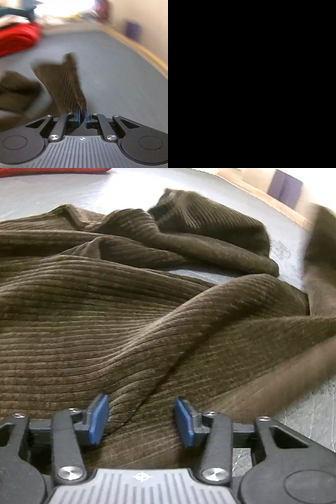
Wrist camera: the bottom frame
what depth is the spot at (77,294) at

approx. 21.5 centimeters

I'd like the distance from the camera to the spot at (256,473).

approx. 5.9 centimeters

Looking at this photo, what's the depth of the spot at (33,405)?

approx. 14.4 centimeters

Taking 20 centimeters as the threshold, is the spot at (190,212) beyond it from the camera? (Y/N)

Y

